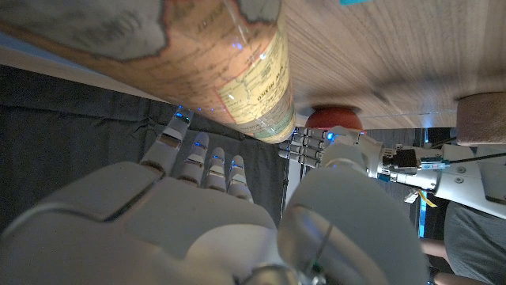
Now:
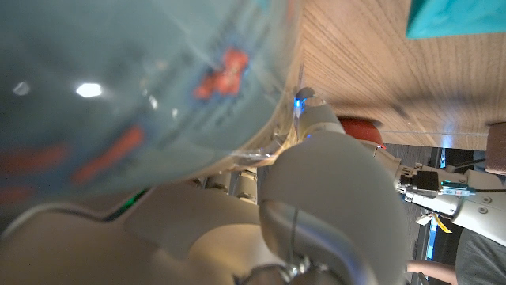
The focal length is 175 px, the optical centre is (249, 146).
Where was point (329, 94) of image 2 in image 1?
[309, 86]
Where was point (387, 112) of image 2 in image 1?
[365, 98]
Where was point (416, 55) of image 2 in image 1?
[380, 38]
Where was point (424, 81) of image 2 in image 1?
[393, 63]
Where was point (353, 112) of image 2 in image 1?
[333, 101]
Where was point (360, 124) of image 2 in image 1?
[340, 112]
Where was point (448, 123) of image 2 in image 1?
[421, 103]
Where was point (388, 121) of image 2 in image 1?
[366, 106]
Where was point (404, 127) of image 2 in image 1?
[382, 110]
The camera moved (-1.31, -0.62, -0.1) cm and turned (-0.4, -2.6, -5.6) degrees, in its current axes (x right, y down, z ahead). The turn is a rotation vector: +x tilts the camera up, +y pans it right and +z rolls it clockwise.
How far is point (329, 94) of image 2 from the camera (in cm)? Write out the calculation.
Same point in image 1: (309, 86)
Lens distortion: small
With the camera's turn undone = (309, 86) rotated by (0.4, 2.6, 5.6) degrees = (324, 90)
Shift in x = 324 - 329 = -5 px, too small to triangulate
Estimated depth ≈ 31.7 cm
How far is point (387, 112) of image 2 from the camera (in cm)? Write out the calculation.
Same point in image 1: (365, 98)
Lens distortion: small
With the camera's turn undone = (365, 98) rotated by (0.4, 2.6, 5.6) degrees = (381, 107)
Shift in x = 381 - 387 = -6 px, too small to triangulate
Estimated depth ≈ 34.8 cm
